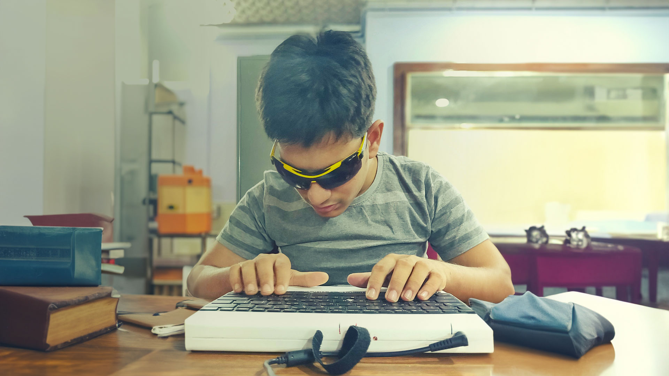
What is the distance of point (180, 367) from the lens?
0.36m

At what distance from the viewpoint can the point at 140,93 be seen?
9.14 ft

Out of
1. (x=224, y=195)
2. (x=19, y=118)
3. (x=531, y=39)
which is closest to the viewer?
(x=19, y=118)

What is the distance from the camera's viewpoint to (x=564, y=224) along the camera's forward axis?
2791 mm

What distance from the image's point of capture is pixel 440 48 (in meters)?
2.83

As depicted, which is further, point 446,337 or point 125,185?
point 125,185

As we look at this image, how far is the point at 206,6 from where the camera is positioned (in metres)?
1.54

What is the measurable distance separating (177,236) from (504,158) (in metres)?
2.40

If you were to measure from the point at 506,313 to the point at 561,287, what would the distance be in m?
2.31

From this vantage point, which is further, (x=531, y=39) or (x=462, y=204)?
(x=531, y=39)

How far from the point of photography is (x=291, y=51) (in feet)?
2.35

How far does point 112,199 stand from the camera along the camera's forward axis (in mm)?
1860

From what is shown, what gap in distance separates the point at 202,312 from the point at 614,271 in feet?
8.66

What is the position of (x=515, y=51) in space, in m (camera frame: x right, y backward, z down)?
(1.35, -2.84, -1.02)

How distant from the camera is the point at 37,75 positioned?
1.22 metres

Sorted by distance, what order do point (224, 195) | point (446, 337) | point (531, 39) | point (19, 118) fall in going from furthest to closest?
point (531, 39) → point (224, 195) → point (19, 118) → point (446, 337)

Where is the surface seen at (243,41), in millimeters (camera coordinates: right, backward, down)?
(-366, -1541, -593)

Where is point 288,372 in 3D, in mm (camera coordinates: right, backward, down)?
(-41, -340, 164)

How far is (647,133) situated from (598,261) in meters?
1.26

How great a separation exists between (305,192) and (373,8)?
2.26 meters

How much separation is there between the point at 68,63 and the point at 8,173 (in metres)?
0.56

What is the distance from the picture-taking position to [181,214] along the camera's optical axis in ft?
8.39
